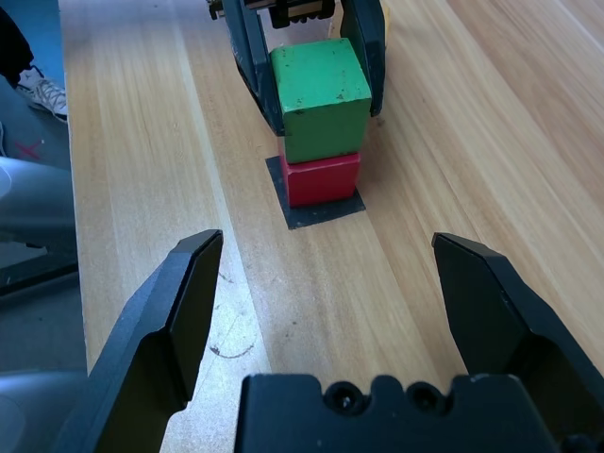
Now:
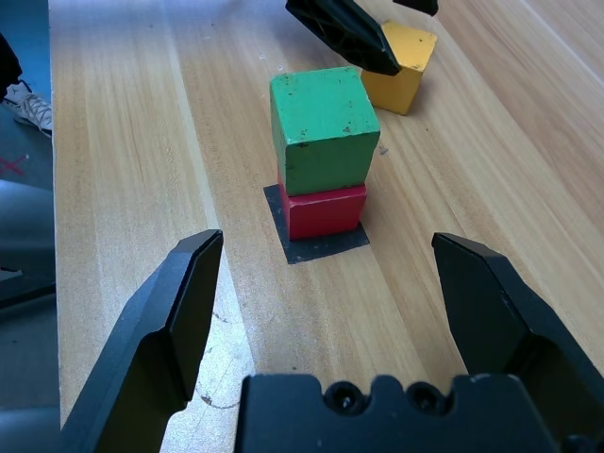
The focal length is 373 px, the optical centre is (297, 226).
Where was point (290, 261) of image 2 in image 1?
[290, 227]
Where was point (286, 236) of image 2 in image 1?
[286, 203]
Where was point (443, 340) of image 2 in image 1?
[433, 297]
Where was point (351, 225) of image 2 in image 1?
[348, 192]
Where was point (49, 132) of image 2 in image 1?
[63, 116]
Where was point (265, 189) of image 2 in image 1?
[267, 160]
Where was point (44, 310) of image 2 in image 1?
[67, 288]
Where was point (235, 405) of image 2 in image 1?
[240, 356]
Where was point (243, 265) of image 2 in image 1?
[246, 231]
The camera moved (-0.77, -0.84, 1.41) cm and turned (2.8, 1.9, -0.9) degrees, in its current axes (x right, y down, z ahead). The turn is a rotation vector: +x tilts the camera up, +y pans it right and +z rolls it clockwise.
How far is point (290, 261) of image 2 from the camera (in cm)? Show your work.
In image 1: (290, 227)
Lens distortion: small
Without the rotation = (290, 227) rotated by (-2.8, -1.9, 0.9) degrees = (277, 245)
Parallax in y = 245 - 261 = -16 px
Pixels from centre = 245 - 226 = 19 px
Depth = (focal length * move down - pixels from centre * move ahead) / parallax = (373 * (-0.84) - 19 * 1.41) / (-16) = (-313.32 - 26.79) / (-16) = -340.11 / (-16) = 21.3 cm
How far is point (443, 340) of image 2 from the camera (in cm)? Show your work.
In image 1: (433, 297)
Lens distortion: small
Without the rotation = (433, 297) rotated by (-2.8, -1.9, 0.9) degrees = (419, 317)
Parallax in x = 419 - 443 = -24 px
Pixels from centre = 419 - 297 = 122 px
Depth = (focal length * move right - pixels from centre * move ahead) / parallax = (373 * (-0.77) - 122 * 1.41) / (-24) = (-287.21 - 172.02) / (-24) = -459.23 / (-24) = 19.1 cm
